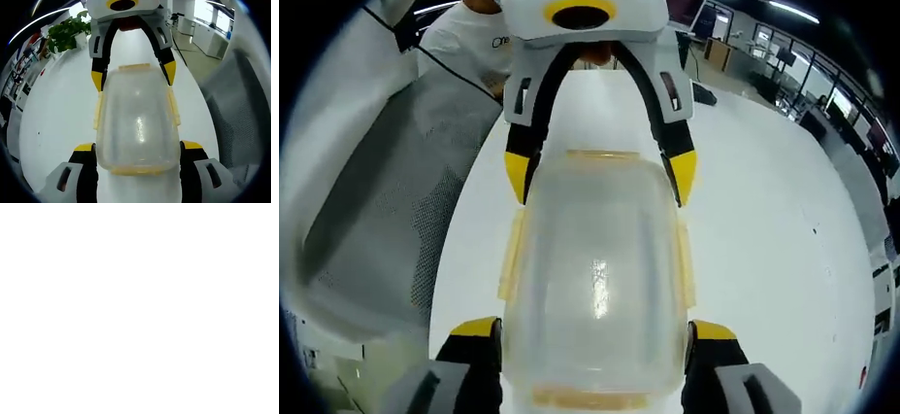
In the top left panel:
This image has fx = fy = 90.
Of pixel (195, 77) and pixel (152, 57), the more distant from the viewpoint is pixel (195, 77).
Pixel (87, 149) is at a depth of 3.1in.
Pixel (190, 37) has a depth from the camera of 86.9in.
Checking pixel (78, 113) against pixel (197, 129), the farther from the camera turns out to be pixel (78, 113).
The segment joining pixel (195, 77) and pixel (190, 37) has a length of 90.6in.
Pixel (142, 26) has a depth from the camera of 3.9in.
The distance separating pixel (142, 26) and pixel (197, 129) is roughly 8.9in.
